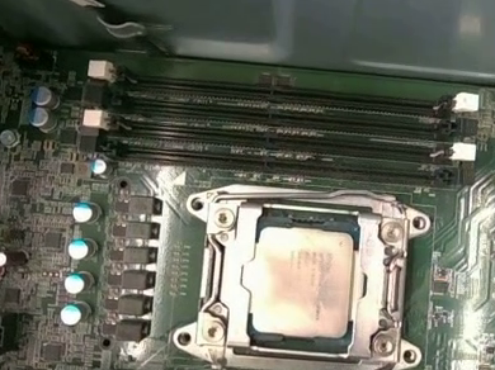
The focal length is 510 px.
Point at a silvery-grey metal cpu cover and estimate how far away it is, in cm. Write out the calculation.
Location: (387, 273)
Edges: (203, 273), (404, 287)
Size in the image = sqrt((404 - 203)^2 + (287 - 273)^2) = 201 px
Real size: about 8.3 cm
Depth = focal length * real size / size in the image = 510 * 8.3 / 201 = 21.1 cm
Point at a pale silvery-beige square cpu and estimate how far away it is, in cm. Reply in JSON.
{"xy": [305, 280], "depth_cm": 20.3}
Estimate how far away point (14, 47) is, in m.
0.198
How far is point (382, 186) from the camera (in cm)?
21.5
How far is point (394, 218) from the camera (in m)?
0.209
